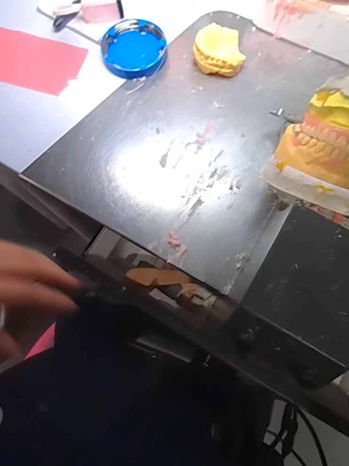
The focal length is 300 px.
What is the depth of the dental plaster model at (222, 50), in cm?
35.4
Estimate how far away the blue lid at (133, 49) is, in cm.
36.1
